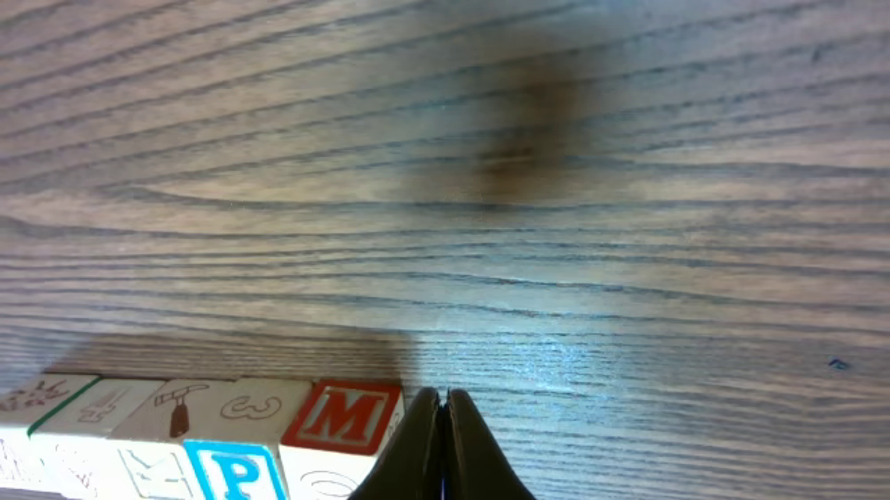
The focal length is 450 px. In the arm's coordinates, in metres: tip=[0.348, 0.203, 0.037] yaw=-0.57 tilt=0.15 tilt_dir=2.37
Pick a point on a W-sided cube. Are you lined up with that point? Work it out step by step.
W-sided cube: pixel (341, 429)
Spot straight below the gripper: (463, 307)
Gap right in the image ~ -0.033 m
Gap up in the image ~ -0.033 m
Image right, in the arm's axes = (cos(yaw), sin(yaw)) = (cos(-0.57), sin(-0.57)) = (0.842, -0.540)
Image up, in the arm's axes = (-sin(yaw), cos(yaw)) = (0.540, 0.842)
Move = gap right * image right + gap up * image up = -0.033 * (0.842, -0.540) + (-0.033) * (0.540, 0.842) = (-0.046, -0.010) m
New position = tip + move = (0.348, 0.203) + (-0.046, -0.010) = (0.302, 0.193) m
Distance to move = sqrt((-0.046)**2 + (-0.010)**2) = 0.047 m
Lined up (within 0.02 m)? 0.047 >= 0.02, so no
